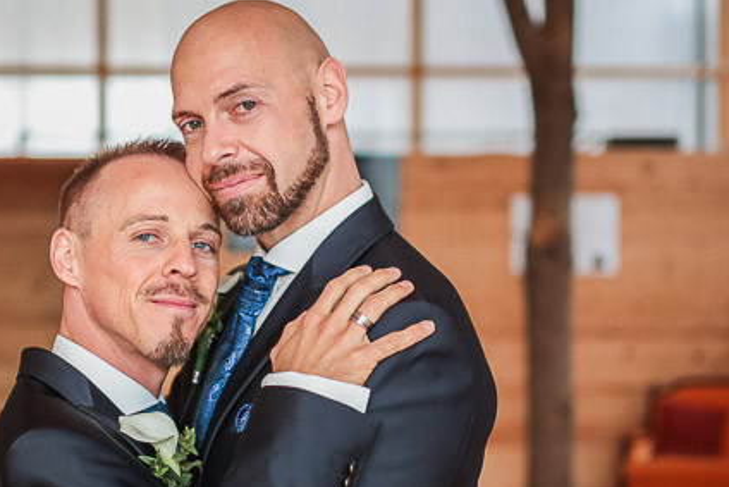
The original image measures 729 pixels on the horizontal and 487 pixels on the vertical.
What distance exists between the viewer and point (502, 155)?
320 inches

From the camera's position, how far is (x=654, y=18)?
10.9 m

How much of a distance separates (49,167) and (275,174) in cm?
695

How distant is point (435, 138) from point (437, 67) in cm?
56

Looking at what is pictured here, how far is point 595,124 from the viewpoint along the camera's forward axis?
10.8 m

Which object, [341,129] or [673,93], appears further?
[673,93]

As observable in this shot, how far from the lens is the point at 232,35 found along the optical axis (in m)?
1.99

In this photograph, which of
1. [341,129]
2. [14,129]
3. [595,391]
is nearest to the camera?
[341,129]

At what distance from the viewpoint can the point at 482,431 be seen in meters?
1.90

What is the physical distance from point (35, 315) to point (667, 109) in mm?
5314

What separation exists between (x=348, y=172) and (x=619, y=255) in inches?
250

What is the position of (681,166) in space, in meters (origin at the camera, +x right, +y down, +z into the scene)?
(1.94, -0.47, 8.28)

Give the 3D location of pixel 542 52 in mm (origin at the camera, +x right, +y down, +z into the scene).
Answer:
(886, -954, 6753)

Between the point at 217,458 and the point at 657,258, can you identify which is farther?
the point at 657,258

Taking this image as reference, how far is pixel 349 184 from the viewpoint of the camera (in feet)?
6.88

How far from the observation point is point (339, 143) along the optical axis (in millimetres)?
2089

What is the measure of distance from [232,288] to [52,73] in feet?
27.2

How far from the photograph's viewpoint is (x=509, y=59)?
1075 centimetres

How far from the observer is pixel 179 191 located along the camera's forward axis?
76.6 inches

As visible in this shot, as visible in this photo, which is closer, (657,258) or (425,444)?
(425,444)

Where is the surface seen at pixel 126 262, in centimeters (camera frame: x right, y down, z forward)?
(-35, 3, 190)

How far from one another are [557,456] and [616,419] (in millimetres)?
1367

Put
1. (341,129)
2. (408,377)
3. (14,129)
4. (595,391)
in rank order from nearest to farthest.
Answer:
(408,377)
(341,129)
(595,391)
(14,129)
